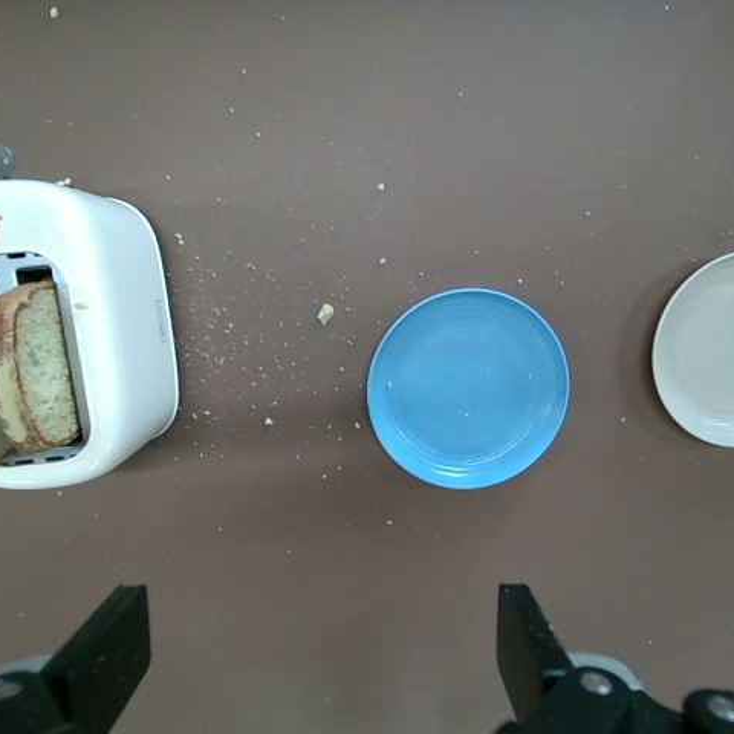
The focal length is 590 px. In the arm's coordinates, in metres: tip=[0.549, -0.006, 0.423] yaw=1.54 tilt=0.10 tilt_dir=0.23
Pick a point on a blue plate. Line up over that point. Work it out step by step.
Blue plate: at (468, 381)
Where the gripper would land: (341, 355)
Error right in the picture: about 0.126 m
Error up in the picture: about -0.028 m
Picture right, in the arm's axes = (cos(yaw), sin(yaw)) = (cos(1.54), sin(1.54)) = (0.031, 1.000)
Picture up, in the arm's axes = (-sin(yaw), cos(yaw)) = (-1.000, 0.031)
Move = error right * picture right + error up * picture up = 0.126 * (0.031, 1.000) + (-0.028) * (-1.000, 0.031) = (0.032, 0.125) m
New position = tip + move = (0.549, -0.006) + (0.032, 0.125) = (0.581, 0.119) m
Length of the move = sqrt(0.032^2 + 0.125^2) = 0.129 m
Lined up before moving (within 0.02 m)? 0.129 >= 0.02, so no
